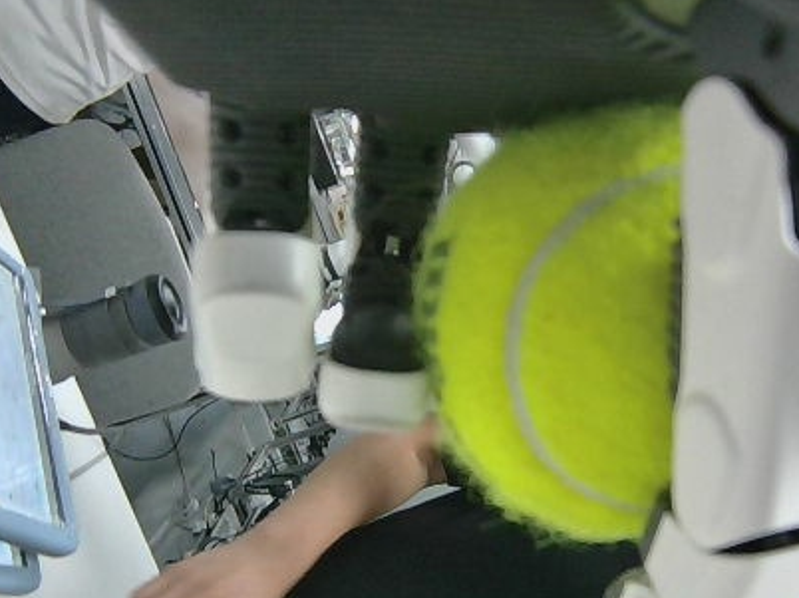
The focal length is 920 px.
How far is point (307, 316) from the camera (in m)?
0.135
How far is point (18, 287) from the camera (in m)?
0.912
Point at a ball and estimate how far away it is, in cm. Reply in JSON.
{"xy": [551, 257], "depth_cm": 10.3}
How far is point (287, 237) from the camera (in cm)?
13.2
